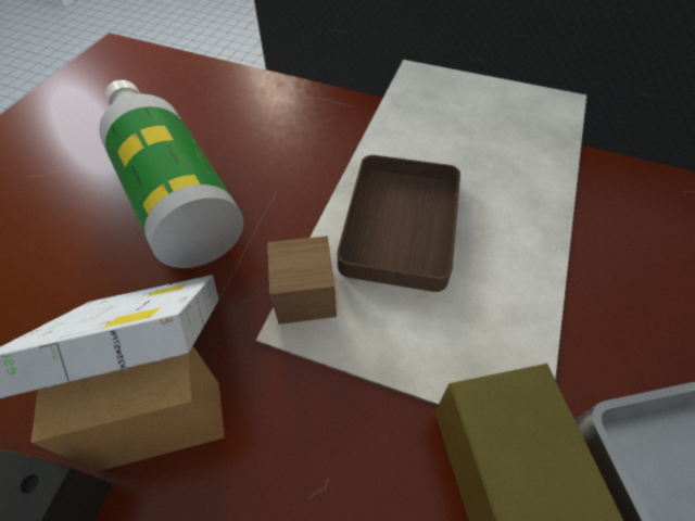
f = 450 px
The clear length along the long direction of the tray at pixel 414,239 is 11.7 centimetres.
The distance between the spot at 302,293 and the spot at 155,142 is 16.6 centimetres.
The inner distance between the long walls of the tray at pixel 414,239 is 8.3 centimetres.
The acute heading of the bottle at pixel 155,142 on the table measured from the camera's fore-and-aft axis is 31 degrees.
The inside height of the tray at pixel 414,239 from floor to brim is 1.7 centimetres.
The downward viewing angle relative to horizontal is 55 degrees.
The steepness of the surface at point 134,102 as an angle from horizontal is 5 degrees.
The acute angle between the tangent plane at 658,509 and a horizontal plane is 0 degrees.
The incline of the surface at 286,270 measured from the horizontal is 0 degrees.
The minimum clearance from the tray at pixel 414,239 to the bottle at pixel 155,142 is 7.6 centimetres.
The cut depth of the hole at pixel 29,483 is 0.4 centimetres.
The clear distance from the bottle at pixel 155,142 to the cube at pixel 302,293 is 4.1 centimetres.
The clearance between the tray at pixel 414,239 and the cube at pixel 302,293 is 0.6 centimetres.
